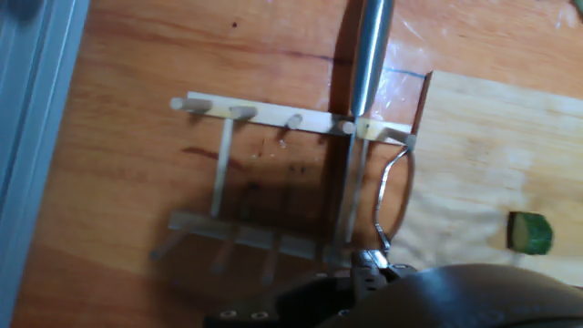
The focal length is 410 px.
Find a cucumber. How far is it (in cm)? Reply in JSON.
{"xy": [530, 231], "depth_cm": 36.2}
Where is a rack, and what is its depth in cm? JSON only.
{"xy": [266, 115], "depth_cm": 38.7}
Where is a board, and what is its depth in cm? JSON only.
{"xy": [493, 156], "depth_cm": 38.6}
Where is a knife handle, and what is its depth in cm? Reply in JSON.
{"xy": [373, 55], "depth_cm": 29.6}
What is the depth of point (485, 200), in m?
0.392
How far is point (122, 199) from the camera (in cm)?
41.8
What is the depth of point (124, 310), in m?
0.431
